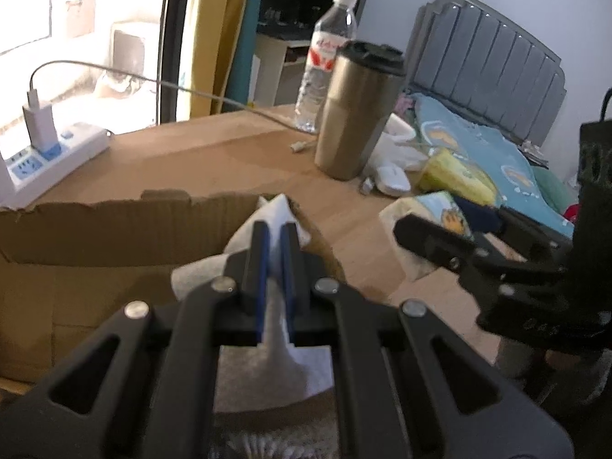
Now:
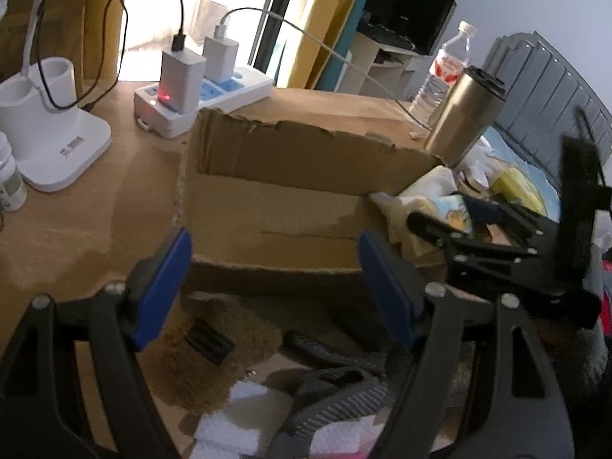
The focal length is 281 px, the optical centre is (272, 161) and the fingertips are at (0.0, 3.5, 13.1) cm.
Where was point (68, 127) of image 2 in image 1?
out of view
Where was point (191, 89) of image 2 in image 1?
out of view
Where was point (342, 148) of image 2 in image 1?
[119, 218]
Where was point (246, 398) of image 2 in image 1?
out of view
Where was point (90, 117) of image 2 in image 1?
out of view
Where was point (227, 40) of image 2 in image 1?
[37, 106]
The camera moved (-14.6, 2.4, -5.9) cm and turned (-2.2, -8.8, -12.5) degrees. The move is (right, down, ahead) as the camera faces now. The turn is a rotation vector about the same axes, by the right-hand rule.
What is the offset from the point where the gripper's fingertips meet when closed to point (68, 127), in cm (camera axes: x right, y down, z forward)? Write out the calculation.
In image 1: out of view, so can't triangulate
Estimated depth ≈ 21.7 cm
Right of the camera ≈ -19.7 cm
Down from the camera ≈ -3.3 cm
From the fingertips = (right, down, depth) - fingertips = (-19.7, -3.3, 21.7) - (0.0, 3.5, 13.1) = (-19.7, -6.8, 8.6) cm
If I closed now, would that point be between the fingertips? no
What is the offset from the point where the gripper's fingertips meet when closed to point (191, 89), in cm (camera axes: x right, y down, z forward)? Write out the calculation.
In image 1: out of view, so can't triangulate
Estimated depth ≈ 25.7 cm
Right of the camera ≈ -7.8 cm
Down from the camera ≈ -6.9 cm
From the fingertips = (right, down, depth) - fingertips = (-7.8, -6.9, 25.7) - (0.0, 3.5, 13.1) = (-7.8, -10.4, 12.6) cm
If I closed now, would that point be between the fingertips? no
